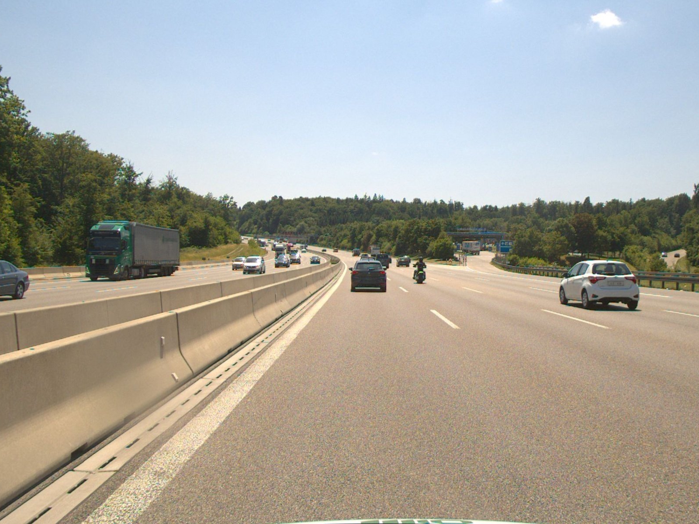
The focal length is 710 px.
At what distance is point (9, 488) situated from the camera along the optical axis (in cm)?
442

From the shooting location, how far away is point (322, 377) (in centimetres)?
936

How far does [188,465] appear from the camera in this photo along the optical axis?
17.8 feet

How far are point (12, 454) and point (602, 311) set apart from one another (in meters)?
19.0

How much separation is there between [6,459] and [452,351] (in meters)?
8.75

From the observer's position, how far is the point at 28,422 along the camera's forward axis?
16.3 feet

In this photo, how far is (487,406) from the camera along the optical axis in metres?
7.62

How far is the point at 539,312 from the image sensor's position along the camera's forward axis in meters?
21.7

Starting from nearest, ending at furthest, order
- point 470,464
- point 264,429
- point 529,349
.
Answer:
1. point 470,464
2. point 264,429
3. point 529,349

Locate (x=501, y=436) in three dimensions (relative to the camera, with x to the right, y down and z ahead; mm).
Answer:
(1363, 1489, 6293)

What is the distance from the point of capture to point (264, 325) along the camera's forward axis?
15518 mm

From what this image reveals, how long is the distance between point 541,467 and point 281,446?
7.27 feet

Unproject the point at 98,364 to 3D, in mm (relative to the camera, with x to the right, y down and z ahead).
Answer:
(-2200, 862, 6313)

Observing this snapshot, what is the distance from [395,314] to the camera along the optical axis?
69.3ft

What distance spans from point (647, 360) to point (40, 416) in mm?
9134

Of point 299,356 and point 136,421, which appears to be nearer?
point 136,421

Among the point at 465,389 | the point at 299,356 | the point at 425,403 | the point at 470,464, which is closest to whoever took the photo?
the point at 470,464

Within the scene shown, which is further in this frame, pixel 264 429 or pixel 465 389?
pixel 465 389

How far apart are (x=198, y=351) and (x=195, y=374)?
75 cm

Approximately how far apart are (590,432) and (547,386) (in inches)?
96.7

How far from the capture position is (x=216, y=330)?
1121cm

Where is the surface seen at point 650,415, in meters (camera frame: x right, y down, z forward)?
(3.08, 1.50, 7.11)

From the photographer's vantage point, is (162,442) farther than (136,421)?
No
